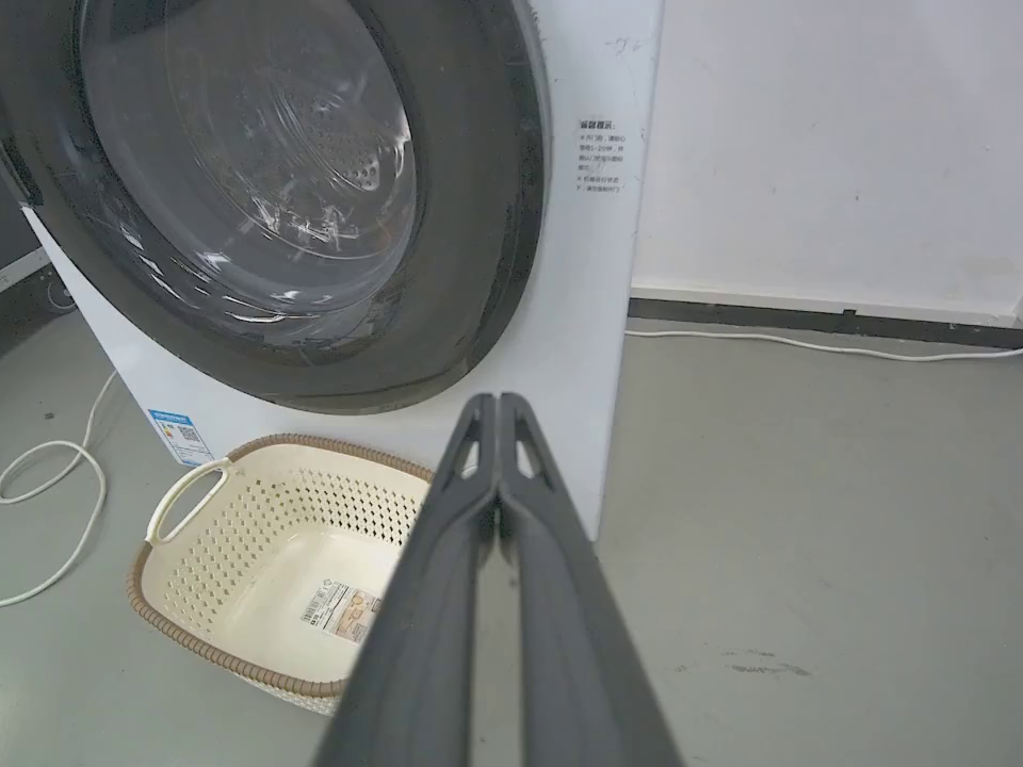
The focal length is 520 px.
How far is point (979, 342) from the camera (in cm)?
85.6
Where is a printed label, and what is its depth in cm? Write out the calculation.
Location: (176, 427)
Opposite edges: (165, 412), (200, 464)
Size in the image = sqrt((200 - 165)^2 + (464 - 412)^2) = 63 px
True size ≈ 9.0 cm
Distance from the camera = focal length * true size / size in the image = 520 * 9.0 / 63 = 74.3 cm
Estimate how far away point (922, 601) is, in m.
0.562
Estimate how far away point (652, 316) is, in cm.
100.7
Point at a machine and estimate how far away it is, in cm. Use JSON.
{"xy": [323, 177], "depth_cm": 44.9}
